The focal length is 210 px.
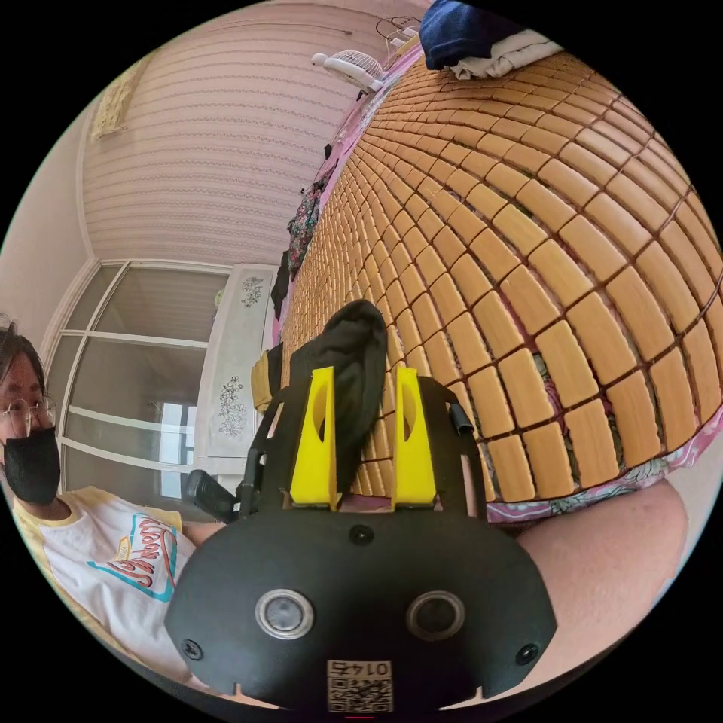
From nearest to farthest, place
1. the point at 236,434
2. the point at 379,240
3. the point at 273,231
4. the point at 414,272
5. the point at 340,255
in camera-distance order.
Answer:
the point at 414,272, the point at 379,240, the point at 340,255, the point at 236,434, the point at 273,231

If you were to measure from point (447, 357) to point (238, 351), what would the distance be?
1543 mm

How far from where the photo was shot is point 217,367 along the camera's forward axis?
1244mm

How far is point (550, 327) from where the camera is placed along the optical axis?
3.02 inches

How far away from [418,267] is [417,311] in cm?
4.1

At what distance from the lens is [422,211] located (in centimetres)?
16.4

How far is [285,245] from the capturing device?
1.669 meters

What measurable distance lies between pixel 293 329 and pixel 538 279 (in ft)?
2.523

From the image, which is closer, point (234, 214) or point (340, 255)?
point (340, 255)

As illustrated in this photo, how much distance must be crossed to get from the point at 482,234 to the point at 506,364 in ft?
0.288

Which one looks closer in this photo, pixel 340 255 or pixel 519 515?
pixel 519 515

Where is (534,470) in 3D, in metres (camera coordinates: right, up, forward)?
(0.086, -0.050, 0.077)

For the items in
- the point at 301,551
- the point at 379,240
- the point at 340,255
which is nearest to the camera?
the point at 301,551

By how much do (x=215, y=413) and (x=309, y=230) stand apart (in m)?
1.170

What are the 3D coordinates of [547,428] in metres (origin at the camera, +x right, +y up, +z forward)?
(0.089, -0.028, 0.075)

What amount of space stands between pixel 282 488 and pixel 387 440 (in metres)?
0.142

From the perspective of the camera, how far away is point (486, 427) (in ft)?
0.349

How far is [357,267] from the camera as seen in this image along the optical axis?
287 mm

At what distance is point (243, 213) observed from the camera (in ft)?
4.233

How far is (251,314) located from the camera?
1521mm

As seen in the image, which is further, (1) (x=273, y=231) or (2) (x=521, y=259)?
(1) (x=273, y=231)

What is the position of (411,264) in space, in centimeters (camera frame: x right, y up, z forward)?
(4.6, 9.5, 17.6)

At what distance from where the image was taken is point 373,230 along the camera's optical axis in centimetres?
24.6
